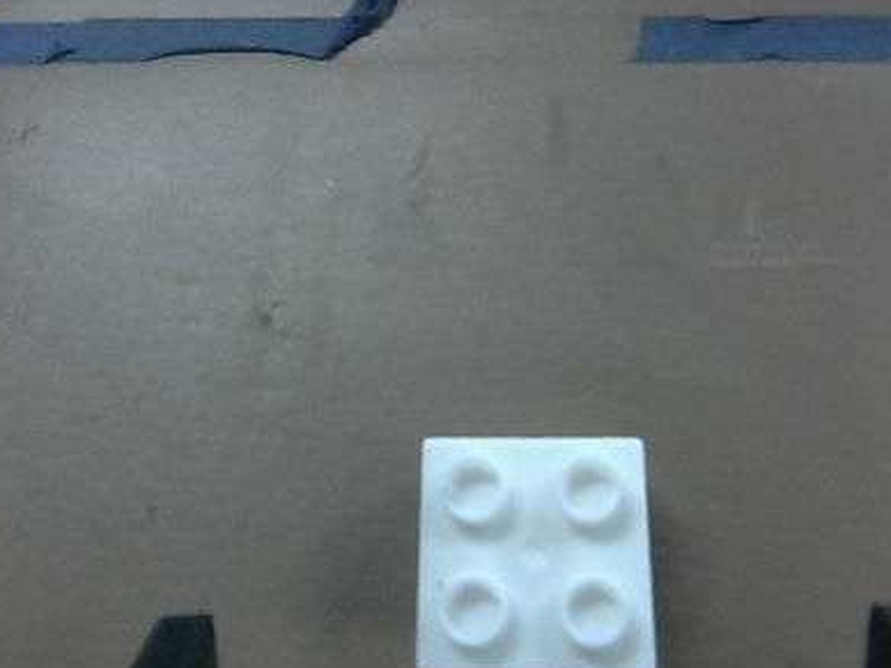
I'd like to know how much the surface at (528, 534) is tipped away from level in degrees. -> 2
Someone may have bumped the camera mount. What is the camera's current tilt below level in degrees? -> 70
